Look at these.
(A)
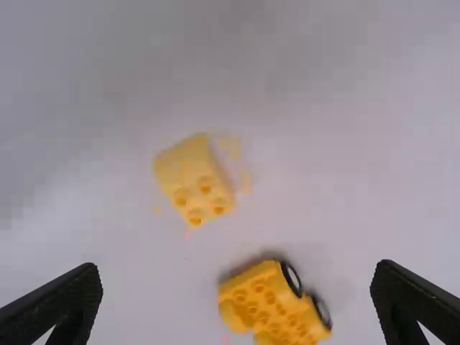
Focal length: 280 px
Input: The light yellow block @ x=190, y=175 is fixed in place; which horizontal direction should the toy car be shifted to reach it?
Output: left
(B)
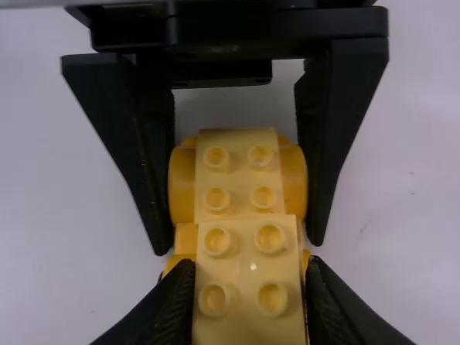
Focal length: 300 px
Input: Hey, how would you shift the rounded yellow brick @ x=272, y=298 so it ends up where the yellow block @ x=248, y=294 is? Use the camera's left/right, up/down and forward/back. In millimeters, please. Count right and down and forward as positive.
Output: (-7, -1, 1)
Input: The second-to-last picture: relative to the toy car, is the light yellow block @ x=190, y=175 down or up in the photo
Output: up
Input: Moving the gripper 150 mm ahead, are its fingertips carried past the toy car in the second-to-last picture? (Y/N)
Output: Y.
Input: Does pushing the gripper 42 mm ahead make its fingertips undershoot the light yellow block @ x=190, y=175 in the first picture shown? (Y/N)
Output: Y.
